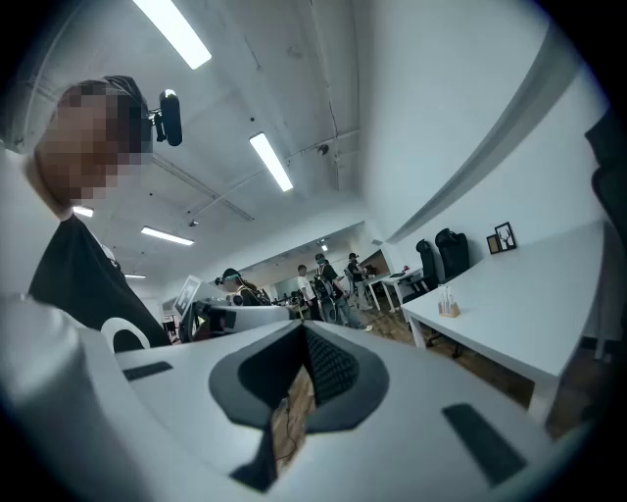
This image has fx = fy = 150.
**Question:** Quick one: depth of pixel [302, 189] in feet? Just the number.
**Answer:** 10.8

**Question:** What distance is pixel [207, 163] from the camera at in feet? Just the number.
**Answer:** 6.5

**Question:** How much further away from here is pixel [246, 214] than pixel [235, 181] in feet? Just the number.
**Answer:** 3.5

**Question:** What's the camera's distance to pixel [254, 159] in feet? Just the number.
**Answer:** 7.6

**Question:** does pixel [245, 189] exceed 4.5 feet in distance from the camera
Reply YES or NO.
**Answer:** YES

**Question:** Camera distance of pixel [300, 140] in feet? Just the number.
**Answer:** 6.8

**Question:** For the log: distance between pixel [254, 159] and pixel [300, 140] in feet? Just the number.
**Answer:** 2.9

